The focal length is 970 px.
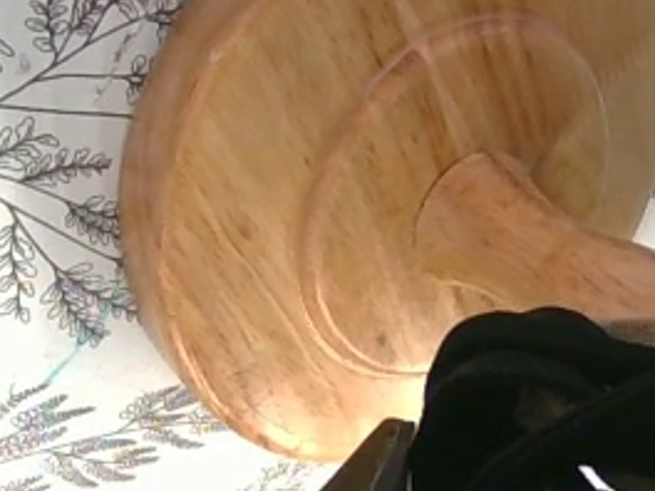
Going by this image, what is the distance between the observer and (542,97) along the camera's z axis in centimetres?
22.7

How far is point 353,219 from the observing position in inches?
8.50

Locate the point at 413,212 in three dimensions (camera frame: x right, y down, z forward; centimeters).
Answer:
(2.0, -0.8, 22.2)

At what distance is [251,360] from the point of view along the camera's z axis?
22.2 cm

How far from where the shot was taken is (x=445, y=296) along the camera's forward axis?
9.48 inches

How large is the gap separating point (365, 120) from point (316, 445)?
87 mm

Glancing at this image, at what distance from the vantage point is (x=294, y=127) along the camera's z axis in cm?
20.0

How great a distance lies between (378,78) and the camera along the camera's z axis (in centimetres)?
20.4

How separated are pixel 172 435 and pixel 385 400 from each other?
5.4 centimetres

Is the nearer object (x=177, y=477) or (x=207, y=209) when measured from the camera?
(x=207, y=209)

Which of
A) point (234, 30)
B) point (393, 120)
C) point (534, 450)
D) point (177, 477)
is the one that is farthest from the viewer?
point (177, 477)

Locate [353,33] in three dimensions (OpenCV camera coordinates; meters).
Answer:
(0.006, -0.042, 0.198)

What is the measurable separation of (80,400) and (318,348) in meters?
0.06

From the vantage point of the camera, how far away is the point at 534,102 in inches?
8.90

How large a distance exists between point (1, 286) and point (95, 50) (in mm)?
52

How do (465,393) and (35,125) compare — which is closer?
(465,393)

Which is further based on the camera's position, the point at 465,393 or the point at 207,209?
the point at 207,209

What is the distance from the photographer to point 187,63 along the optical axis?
0.19 metres

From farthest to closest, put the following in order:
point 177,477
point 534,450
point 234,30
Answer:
point 177,477 → point 234,30 → point 534,450

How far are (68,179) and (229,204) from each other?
0.03 meters

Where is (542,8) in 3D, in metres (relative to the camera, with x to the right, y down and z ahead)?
(0.049, -0.054, 0.219)

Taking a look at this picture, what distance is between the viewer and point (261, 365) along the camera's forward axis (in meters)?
0.22

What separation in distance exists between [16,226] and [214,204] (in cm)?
4.0
